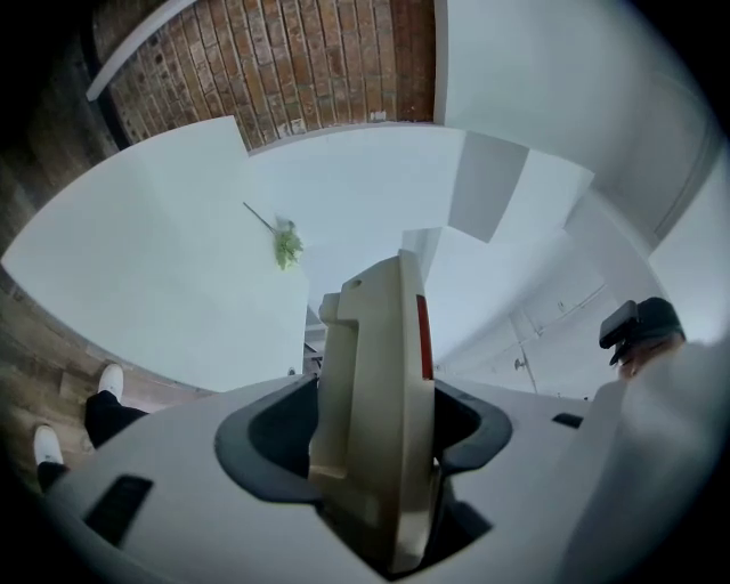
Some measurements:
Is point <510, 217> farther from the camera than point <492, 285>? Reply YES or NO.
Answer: NO.
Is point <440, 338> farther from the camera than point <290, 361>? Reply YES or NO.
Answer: YES.
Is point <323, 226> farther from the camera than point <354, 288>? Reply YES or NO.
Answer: YES.
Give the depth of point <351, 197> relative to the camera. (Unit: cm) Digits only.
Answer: 56.7
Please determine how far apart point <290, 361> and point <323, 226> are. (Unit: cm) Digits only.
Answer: 52.1
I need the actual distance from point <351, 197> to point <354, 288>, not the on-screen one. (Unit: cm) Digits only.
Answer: 56.3
